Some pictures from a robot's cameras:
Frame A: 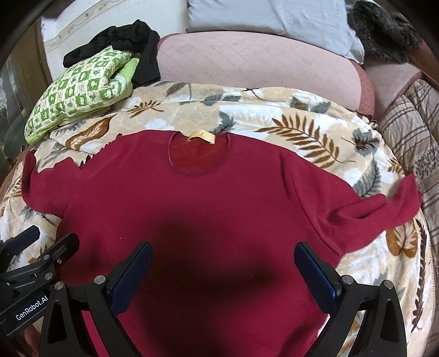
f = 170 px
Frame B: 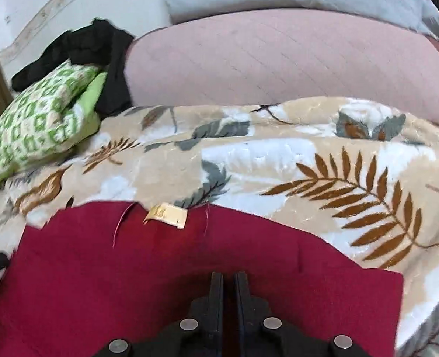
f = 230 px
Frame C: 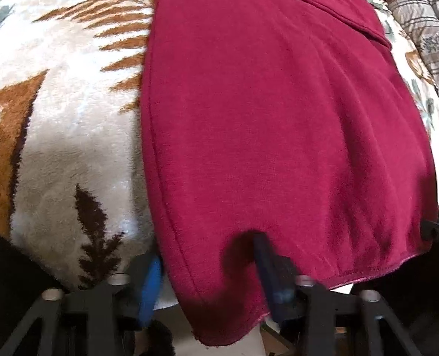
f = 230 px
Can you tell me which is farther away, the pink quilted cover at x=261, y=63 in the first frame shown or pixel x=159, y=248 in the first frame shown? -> pink quilted cover at x=261, y=63 in the first frame shown
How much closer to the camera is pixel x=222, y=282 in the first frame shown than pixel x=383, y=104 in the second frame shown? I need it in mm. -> 134
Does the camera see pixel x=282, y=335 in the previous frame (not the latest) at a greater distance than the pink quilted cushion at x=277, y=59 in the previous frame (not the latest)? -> No
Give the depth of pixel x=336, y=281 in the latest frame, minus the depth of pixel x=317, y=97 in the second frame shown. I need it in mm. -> -183
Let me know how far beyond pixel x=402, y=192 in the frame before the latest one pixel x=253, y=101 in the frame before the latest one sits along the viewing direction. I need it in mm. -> 160
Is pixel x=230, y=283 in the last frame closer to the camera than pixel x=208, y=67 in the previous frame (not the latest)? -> Yes
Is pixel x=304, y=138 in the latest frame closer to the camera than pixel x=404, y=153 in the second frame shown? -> Yes
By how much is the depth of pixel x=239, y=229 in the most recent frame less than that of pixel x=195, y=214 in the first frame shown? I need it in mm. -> 77
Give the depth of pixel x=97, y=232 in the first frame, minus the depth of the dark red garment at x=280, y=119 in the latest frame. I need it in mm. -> 30
